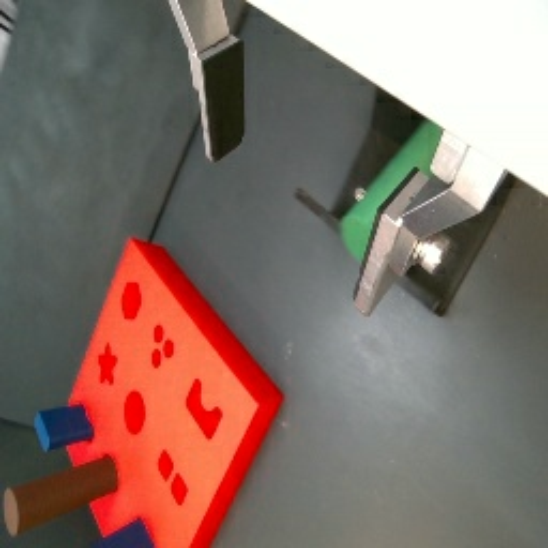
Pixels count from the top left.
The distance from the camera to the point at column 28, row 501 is 31cm.
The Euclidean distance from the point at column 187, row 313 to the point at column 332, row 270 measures 15cm.
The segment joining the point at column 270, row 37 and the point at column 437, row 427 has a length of 34cm.
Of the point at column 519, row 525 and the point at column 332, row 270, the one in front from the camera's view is the point at column 519, row 525.
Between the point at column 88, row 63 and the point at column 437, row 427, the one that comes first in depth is the point at column 437, row 427.
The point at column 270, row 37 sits 38cm from the camera.
